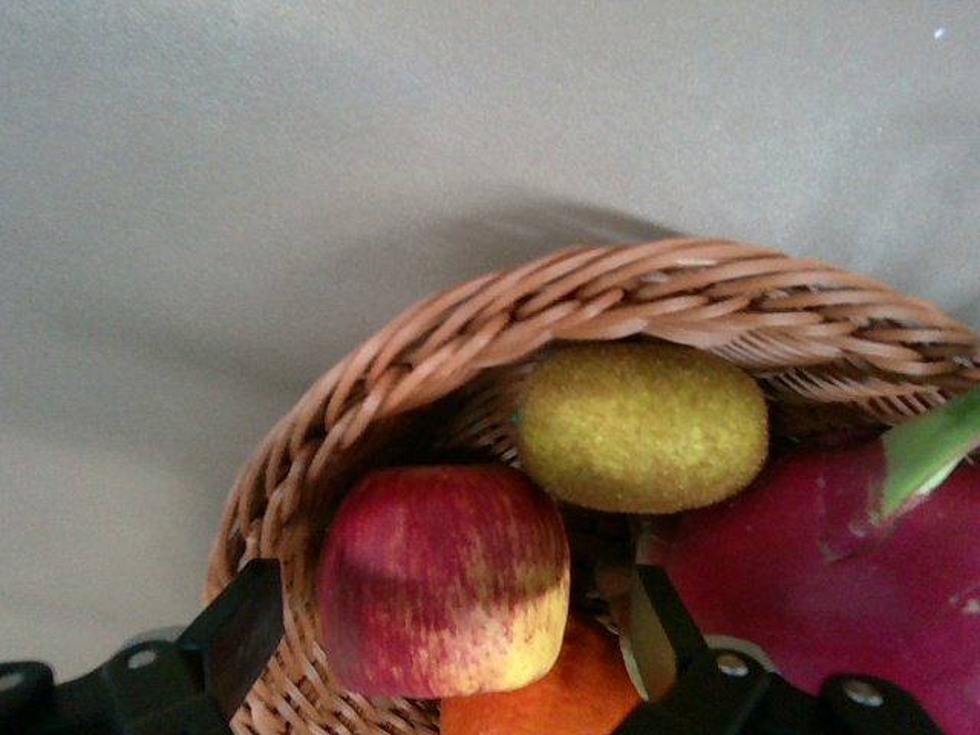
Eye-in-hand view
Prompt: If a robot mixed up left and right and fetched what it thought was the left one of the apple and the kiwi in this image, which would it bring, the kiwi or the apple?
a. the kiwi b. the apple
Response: a

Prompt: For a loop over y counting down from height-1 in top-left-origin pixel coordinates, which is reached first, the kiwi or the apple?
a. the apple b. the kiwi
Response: a

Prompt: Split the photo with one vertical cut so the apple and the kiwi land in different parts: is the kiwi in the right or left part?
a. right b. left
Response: a

